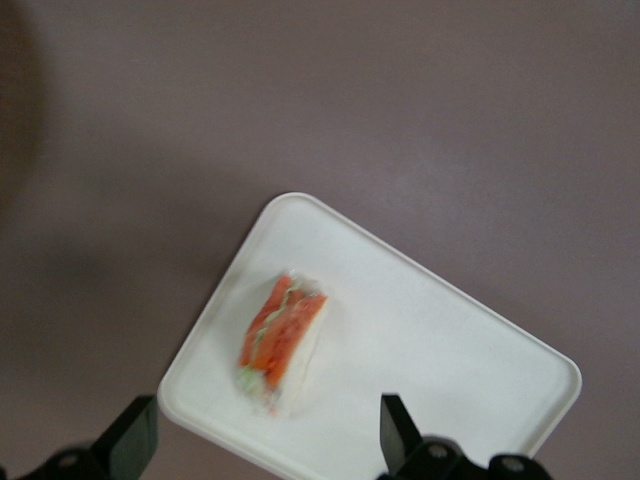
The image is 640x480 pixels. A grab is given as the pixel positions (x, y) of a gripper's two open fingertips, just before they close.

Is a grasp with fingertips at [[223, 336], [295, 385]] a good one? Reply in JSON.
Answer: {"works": true}

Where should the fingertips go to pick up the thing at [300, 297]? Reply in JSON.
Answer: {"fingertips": [[231, 330], [317, 351]]}

